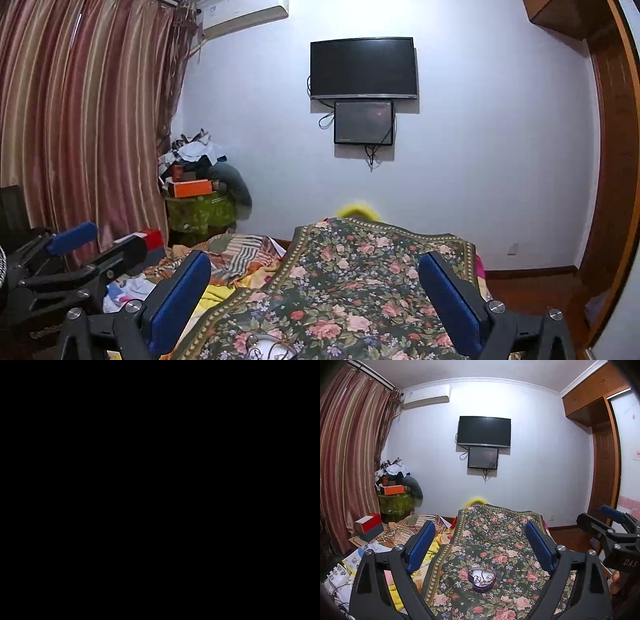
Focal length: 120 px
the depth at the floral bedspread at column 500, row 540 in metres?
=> I'd say 0.64 metres.
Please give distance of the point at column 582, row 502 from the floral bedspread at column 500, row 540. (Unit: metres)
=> approx 2.15 metres
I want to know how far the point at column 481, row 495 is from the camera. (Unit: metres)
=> I'd estimate 1.77 metres.
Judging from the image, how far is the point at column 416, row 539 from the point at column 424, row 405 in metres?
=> I get 2.25 metres.
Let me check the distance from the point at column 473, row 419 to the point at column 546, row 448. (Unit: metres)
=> About 1.18 metres, straight-line.
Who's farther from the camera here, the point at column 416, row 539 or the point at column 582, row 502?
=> It would be the point at column 582, row 502.
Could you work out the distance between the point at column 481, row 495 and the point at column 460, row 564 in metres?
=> The distance is about 1.37 metres.
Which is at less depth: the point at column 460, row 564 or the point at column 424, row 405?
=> The point at column 460, row 564.
